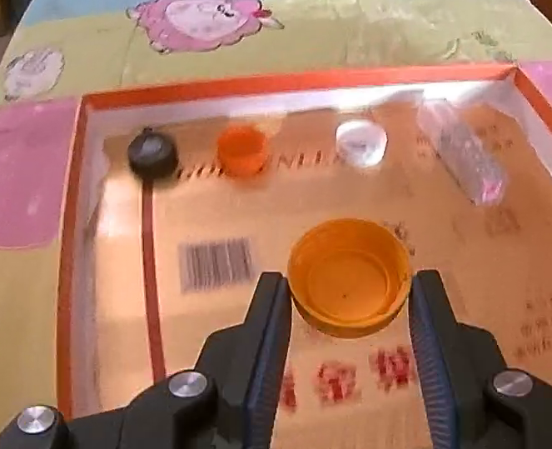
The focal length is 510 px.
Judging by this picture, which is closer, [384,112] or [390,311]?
[390,311]

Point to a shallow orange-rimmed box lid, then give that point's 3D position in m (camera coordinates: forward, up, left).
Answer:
(291, 82), at (0.309, 0.087, -0.009)

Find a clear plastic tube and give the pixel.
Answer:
[462, 152]

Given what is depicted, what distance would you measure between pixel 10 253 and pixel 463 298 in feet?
0.779

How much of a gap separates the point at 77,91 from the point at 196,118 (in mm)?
103

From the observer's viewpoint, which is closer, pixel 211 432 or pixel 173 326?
pixel 211 432

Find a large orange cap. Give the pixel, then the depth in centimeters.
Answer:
(350, 276), 12.7 centimeters

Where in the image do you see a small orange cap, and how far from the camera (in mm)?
[243,149], 298 mm

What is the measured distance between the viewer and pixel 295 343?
9.01 inches

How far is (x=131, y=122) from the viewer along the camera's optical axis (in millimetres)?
307

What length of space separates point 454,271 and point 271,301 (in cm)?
17.0

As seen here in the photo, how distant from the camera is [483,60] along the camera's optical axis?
0.392 meters

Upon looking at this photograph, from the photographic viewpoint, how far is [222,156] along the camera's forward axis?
0.287m

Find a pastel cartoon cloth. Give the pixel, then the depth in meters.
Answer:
(233, 14), 0.417 meters

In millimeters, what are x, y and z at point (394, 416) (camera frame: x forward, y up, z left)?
(207, -85, -48)

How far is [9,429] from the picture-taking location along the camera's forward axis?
2.92 inches

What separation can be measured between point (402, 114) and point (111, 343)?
0.233 meters

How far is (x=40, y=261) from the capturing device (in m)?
0.249

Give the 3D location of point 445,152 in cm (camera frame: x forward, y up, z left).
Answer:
(29.8, 4.3, -10.3)

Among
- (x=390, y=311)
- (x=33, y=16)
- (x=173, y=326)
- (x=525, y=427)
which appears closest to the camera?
(x=525, y=427)

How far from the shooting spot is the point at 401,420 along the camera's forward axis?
20.6cm

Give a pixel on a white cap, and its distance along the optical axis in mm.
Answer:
[362, 141], 298 mm

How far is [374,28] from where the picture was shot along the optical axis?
409 mm
